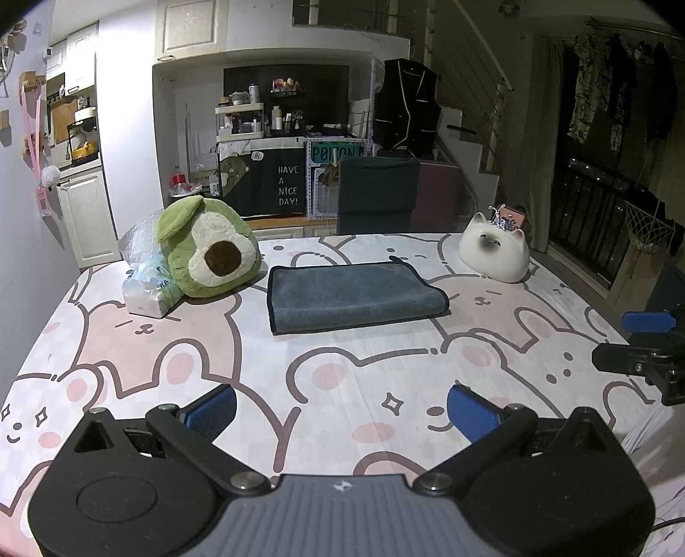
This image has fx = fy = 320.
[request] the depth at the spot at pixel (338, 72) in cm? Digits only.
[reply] 195.5
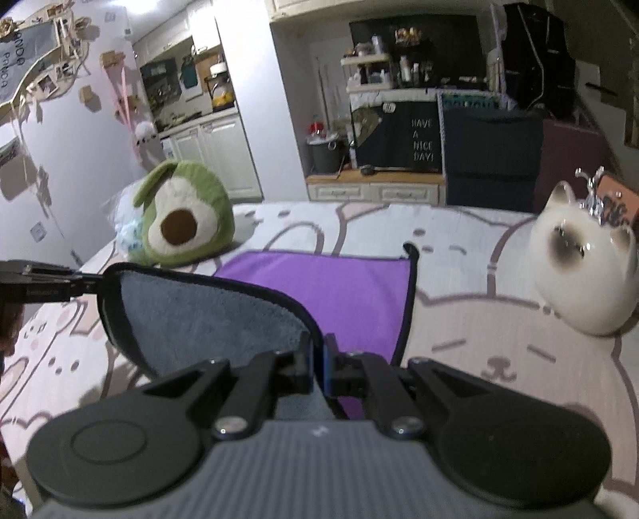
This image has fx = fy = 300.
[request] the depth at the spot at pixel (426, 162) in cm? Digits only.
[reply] 185.9
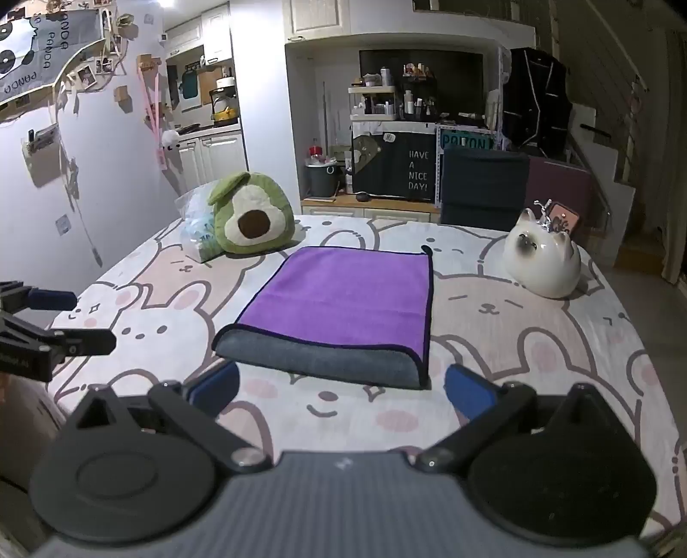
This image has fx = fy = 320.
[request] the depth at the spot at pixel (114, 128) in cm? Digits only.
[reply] 84.7
